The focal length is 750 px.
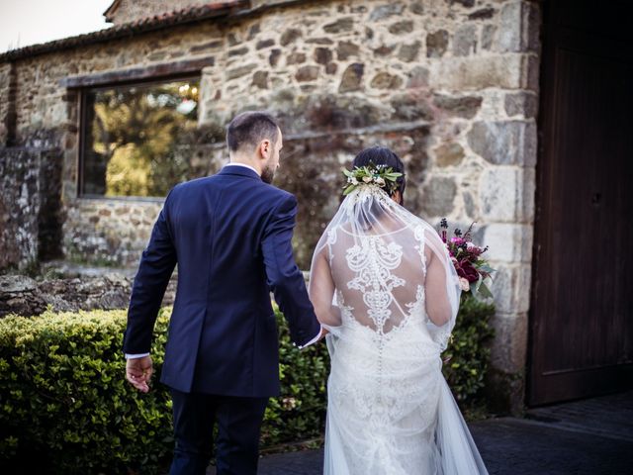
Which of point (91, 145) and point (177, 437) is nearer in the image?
point (177, 437)

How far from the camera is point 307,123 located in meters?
8.09

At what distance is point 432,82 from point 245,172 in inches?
164

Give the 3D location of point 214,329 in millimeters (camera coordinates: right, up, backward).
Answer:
(-431, -385, -3150)

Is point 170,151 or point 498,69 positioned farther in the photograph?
point 170,151

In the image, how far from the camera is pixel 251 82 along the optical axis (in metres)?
8.86

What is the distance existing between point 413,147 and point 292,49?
2.09 metres

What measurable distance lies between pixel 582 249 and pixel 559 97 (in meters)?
1.45

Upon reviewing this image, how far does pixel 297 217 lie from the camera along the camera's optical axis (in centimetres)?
809

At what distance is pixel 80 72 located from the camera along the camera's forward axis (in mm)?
11672

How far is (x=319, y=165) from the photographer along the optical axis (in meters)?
7.92

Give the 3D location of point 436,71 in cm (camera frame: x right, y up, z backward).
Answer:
(113, 155, -702)

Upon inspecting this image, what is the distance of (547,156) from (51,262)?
789cm

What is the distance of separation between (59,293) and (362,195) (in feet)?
10.8

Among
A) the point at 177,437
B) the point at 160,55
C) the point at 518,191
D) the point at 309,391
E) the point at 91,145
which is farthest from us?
the point at 91,145

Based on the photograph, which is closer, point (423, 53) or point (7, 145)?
point (423, 53)

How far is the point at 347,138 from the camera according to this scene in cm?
767

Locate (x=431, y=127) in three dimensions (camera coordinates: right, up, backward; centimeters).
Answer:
(108, 104, -702)

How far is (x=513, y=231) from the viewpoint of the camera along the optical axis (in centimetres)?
646

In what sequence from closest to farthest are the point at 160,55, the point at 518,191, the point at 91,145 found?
1. the point at 518,191
2. the point at 160,55
3. the point at 91,145

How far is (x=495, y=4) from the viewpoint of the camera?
661 cm

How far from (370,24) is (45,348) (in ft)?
15.9

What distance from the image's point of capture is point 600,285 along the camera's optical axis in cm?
731
